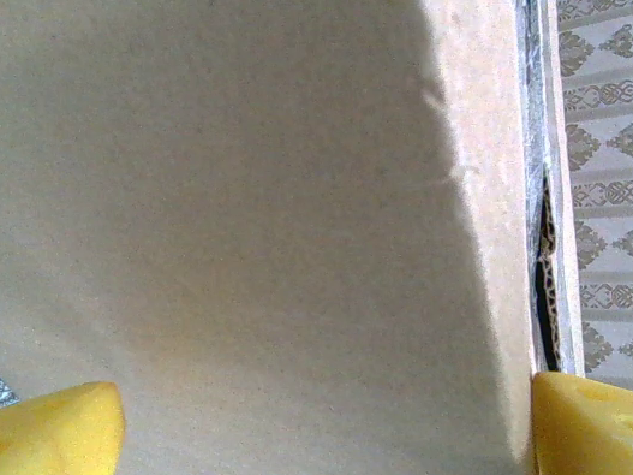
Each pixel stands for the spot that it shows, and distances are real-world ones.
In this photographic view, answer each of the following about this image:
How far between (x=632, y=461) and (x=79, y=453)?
0.277ft

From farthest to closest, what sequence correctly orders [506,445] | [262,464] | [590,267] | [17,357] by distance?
[590,267], [17,357], [262,464], [506,445]

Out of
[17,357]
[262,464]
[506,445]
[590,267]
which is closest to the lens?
[506,445]

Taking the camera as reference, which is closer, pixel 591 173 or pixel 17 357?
pixel 17 357

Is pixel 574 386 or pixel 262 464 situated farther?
pixel 262 464

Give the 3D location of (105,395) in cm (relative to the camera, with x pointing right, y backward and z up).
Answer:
(-4.0, -8.9, -3.0)

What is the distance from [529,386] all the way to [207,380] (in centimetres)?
6.1

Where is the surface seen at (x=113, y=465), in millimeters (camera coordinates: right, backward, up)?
(-40, -92, -45)

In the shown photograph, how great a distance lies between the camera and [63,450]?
0.245 feet

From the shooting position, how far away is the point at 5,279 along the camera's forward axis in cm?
11.3

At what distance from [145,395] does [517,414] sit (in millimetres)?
83

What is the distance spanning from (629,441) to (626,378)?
0.688 meters

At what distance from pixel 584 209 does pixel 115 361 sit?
702mm

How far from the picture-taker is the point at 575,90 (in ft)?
2.226

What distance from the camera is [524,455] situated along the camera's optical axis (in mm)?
74

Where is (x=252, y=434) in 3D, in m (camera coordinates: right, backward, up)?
(-0.014, -0.103, -0.043)

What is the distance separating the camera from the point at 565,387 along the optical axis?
0.269 feet

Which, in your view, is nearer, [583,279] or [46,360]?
[46,360]

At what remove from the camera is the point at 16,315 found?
4.80 inches

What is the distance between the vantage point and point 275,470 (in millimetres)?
108

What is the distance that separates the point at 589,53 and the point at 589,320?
0.383 meters

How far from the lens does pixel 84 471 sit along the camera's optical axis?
0.267ft

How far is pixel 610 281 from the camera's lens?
2.101ft
